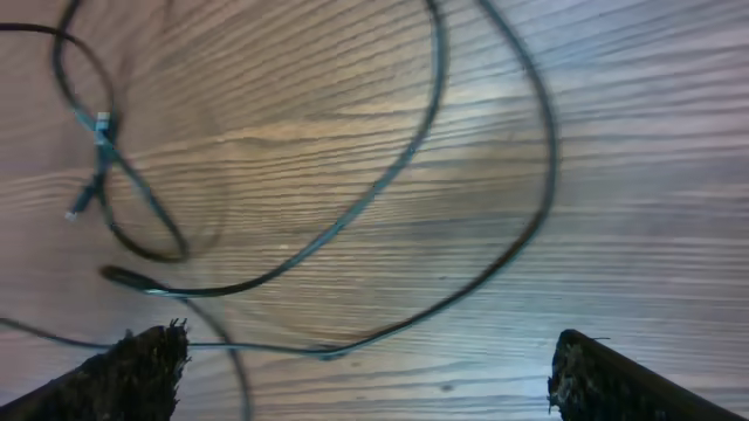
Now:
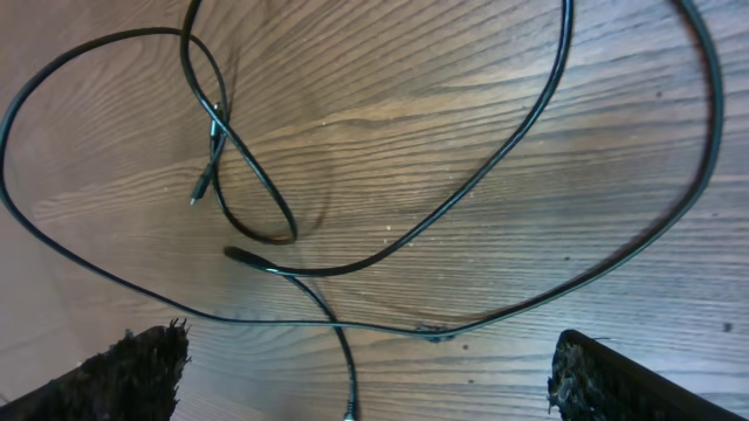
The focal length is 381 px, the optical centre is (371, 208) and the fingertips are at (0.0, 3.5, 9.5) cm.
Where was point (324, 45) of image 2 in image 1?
[224, 61]
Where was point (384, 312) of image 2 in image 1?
[278, 332]
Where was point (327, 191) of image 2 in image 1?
[223, 209]
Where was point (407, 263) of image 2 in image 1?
[301, 282]
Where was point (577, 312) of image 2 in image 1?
[452, 327]
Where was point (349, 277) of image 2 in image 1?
[243, 297]
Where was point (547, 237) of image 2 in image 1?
[426, 258]
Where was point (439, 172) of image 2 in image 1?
[331, 194]
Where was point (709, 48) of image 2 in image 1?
[547, 100]
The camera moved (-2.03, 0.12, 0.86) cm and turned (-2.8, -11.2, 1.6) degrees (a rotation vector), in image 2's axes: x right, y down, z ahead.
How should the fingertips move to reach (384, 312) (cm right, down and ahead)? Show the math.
Same point in image 1: (278, 332)
Lens distortion: small
Without the rotation = (278, 332) rotated by (2.8, 11.2, -1.6) degrees = (358, 310)
Shift in x = 358 - 384 = -26 px
Pixels from centre = 358 - 371 = -13 px
Depth = (focal length * move right - pixels from centre * move ahead) / shift = (381 * (-2.03) - (-13) * 0.86) / (-26) = (-773.43 - (-11.18)) / (-26) = -762.25 / (-26) = 29.3 cm
Right of the camera = (x - centre x) * depth / focal length = (384 - 371) * 29.3 / 381 = 1.0 cm
Down from the camera = (y - centre y) * depth / focal length = (312 - 208) * 29.3 / 381 = 8.0 cm
From the fingertips = (right, down, depth) - fingertips = (1.0, 8.0, 29.3) - (0.0, 3.5, 9.5) = (1.0, 4.5, 19.8) cm
Between the fingers? no
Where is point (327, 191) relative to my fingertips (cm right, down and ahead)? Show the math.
Same point in image 1: (223, 209)
Lens distortion: small
Without the rotation = (223, 209) rotated by (2.8, 11.2, -1.6) degrees = (303, 194)
Shift in x = 303 - 327 = -24 px
Pixels from centre = 303 - 371 = -68 px
Depth = (focal length * move right - pixels from centre * move ahead) / shift = (381 * (-2.03) - (-68) * 0.86) / (-24) = (-773.43 - (-58.48)) / (-24) = -714.95 / (-24) = 29.8 cm
Right of the camera = (x - centre x) * depth / focal length = (327 - 371) * 29.8 / 381 = -3.4 cm
Down from the camera = (y - centre y) * depth / focal length = (191 - 208) * 29.8 / 381 = -1.3 cm
From the fingertips = (right, down, depth) - fingertips = (-3.4, -1.3, 29.8) - (0.0, 3.5, 9.5) = (-3.4, -4.8, 20.3) cm
Between the fingers? no
